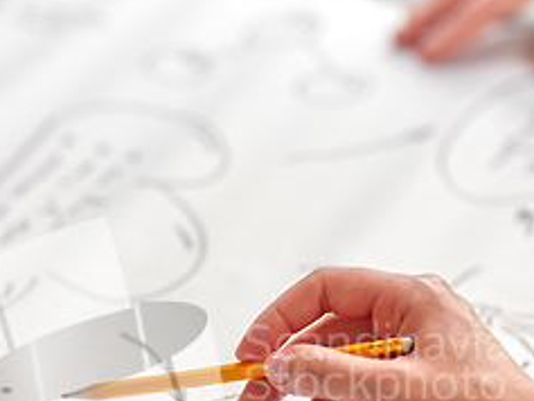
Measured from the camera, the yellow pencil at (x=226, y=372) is 63cm away.
